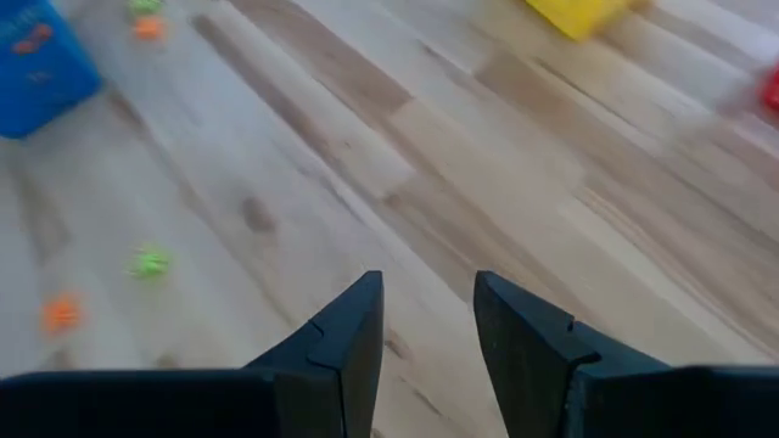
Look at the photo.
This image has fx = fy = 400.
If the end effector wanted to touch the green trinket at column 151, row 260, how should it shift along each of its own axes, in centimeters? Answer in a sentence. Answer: You'd move 19.1cm to the left, 7.4cm down and 16.2cm forward.
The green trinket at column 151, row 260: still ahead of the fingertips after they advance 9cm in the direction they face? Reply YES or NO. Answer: YES
